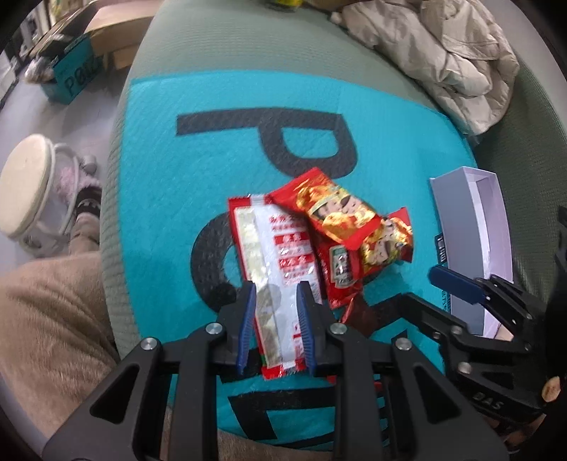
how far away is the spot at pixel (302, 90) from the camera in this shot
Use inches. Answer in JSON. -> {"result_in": 8.0}
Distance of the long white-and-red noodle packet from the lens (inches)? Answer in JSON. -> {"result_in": 6.0}
